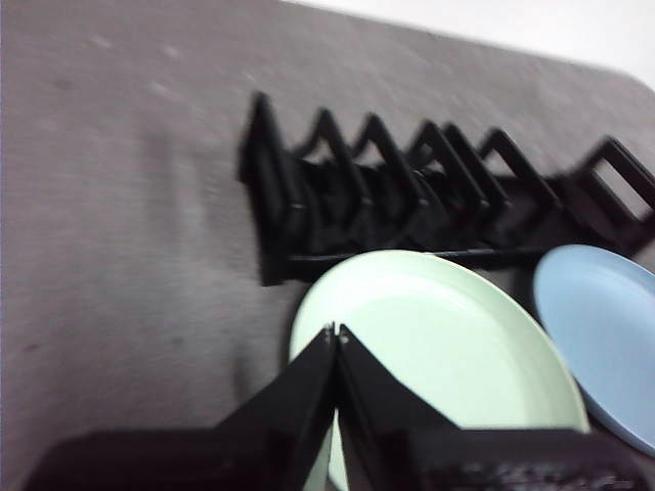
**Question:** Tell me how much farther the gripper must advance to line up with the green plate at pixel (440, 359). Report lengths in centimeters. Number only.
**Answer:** 17.1

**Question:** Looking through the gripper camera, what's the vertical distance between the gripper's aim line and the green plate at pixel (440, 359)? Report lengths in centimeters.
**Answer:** down 12.2

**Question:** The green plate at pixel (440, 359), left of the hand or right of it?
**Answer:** right

